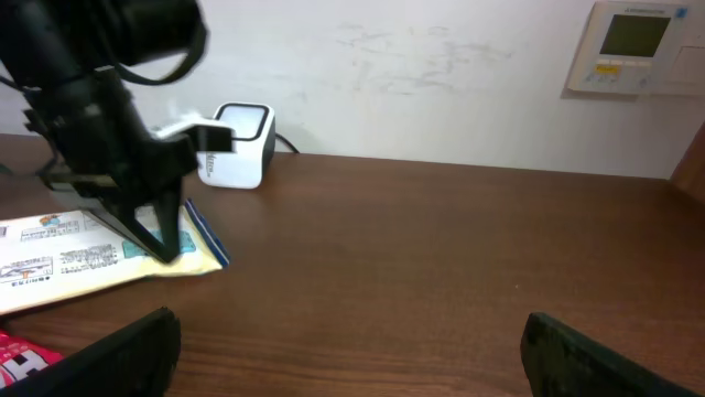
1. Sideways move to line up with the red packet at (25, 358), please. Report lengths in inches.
Approximately 8.6 inches to the left.
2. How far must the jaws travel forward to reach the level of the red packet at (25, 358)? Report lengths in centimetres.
About 9.8 centimetres along the axis.
